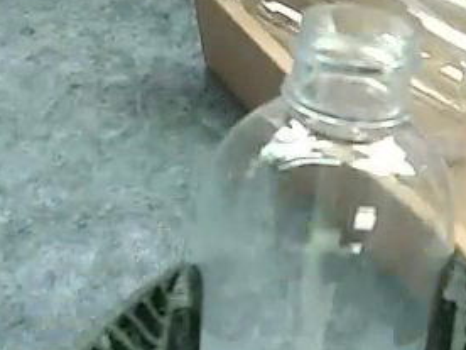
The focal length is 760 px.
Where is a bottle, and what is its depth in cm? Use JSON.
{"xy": [323, 232], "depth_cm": 11.5}
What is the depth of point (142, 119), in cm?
24.8
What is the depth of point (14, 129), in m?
0.24
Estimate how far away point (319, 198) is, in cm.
11.5
